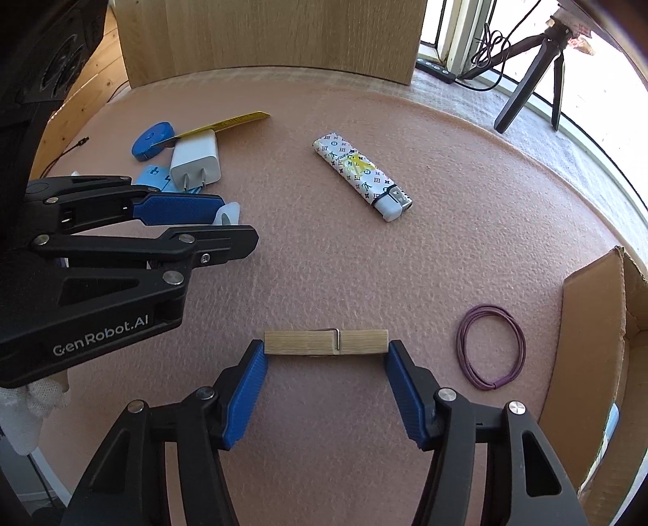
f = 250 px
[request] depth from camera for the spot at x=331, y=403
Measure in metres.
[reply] Approximately 0.11 m.
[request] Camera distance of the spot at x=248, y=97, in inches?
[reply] 8 in.
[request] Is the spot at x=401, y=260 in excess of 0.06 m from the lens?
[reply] yes
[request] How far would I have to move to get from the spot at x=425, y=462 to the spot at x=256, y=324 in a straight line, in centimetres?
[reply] approx 12 cm
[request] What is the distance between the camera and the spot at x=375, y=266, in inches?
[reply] The spot at x=375, y=266 sits about 5 in away.
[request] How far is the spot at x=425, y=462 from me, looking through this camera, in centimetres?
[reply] About 10 cm from the camera.
